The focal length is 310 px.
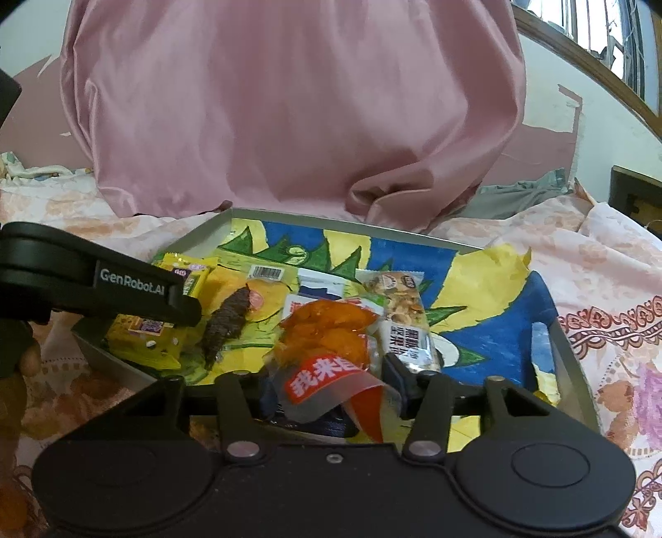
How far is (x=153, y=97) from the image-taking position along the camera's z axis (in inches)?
16.87

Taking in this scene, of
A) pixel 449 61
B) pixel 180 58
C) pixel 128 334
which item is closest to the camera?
pixel 128 334

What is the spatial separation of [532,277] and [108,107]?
2.347ft

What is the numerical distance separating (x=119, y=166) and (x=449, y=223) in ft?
1.902

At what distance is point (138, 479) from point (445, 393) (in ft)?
0.258

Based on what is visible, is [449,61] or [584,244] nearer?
[584,244]

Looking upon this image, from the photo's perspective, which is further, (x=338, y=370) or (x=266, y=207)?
(x=266, y=207)

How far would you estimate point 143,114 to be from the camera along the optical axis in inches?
17.02

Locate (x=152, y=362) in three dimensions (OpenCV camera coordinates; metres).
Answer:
(-0.110, 0.047, 0.160)

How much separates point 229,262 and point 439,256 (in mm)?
229

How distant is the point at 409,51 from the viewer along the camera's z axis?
14.82 inches

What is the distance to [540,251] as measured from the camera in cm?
30.8

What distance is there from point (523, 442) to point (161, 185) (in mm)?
597

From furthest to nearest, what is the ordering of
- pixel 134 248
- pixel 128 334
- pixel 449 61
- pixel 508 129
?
pixel 449 61
pixel 508 129
pixel 134 248
pixel 128 334

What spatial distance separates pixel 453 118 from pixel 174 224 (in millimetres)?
428

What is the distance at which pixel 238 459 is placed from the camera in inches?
2.05

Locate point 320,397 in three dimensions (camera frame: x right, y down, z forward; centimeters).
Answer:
(-0.5, 4.4, 11.5)

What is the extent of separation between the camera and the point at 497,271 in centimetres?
30.2

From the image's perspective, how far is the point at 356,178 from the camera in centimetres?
53.1

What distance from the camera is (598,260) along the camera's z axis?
10.56 inches

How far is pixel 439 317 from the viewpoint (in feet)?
0.881

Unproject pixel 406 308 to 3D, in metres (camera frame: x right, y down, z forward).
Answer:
(0.052, 0.017, 0.221)

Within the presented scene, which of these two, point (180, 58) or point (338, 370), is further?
point (180, 58)
